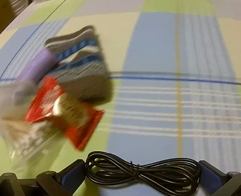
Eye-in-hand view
[INFO] lens-to-checked cloth at column 154, row 64 distance: 235 millimeters
[INFO] lens-to-pixel column 51, row 19 distance: 375 millimeters
[INFO] pixel column 172, row 0 camera depth: 354 millimeters
[INFO] depth to pixel column 214, row 30: 272 millimeters
[INFO] pixel column 137, row 50 camera range: 257 millimeters
[INFO] spatial distance pixel column 144, row 57 to the checked cloth at column 154, row 64: 19 millimeters
